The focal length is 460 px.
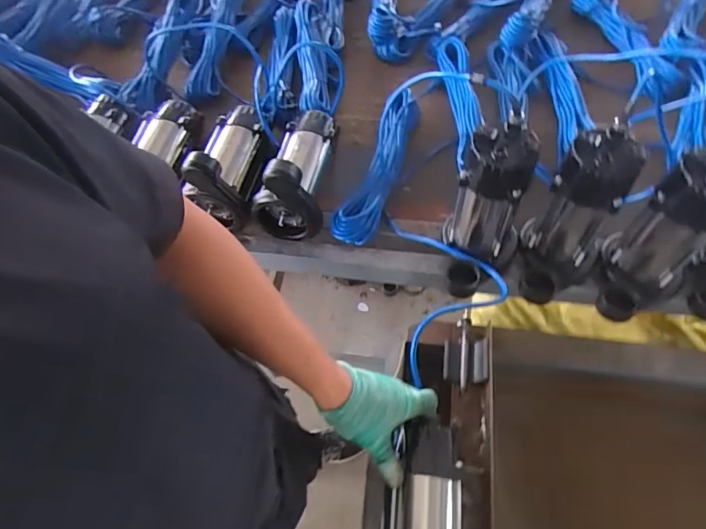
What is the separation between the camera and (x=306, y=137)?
2.715 feet

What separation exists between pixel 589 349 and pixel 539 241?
17.7 centimetres

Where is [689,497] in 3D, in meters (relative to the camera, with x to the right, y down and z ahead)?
(0.479, 0.332, 0.660)

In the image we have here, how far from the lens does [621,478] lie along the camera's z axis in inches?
27.82

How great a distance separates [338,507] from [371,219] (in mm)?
904

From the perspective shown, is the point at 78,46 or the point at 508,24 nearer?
the point at 508,24

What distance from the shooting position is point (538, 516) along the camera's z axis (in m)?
0.72

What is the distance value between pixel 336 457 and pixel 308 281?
0.60 m

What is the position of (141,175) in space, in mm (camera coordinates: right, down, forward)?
(-172, -72, 377)

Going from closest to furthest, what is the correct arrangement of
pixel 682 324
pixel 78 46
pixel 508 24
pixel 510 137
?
pixel 510 137 < pixel 508 24 < pixel 78 46 < pixel 682 324

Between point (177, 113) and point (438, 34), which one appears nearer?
point (177, 113)

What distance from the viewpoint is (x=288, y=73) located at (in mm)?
943

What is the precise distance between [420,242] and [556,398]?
351mm

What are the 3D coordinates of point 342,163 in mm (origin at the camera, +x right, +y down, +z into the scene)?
(-23, -215, 987)

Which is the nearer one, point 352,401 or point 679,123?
point 352,401

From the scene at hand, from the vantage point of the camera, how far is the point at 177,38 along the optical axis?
1.06 metres

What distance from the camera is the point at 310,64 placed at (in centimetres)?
91.2

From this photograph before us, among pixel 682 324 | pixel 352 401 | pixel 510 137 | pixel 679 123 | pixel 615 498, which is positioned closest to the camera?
pixel 352 401

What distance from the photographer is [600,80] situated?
1001 mm

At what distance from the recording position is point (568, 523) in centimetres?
70.2

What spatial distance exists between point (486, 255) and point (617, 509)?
16.70 inches

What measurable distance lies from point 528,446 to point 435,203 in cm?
44.4

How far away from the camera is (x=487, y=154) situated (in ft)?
1.96
